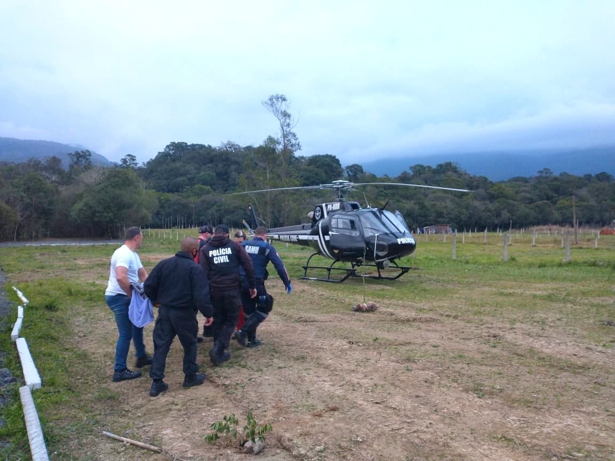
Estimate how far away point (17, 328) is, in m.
6.961
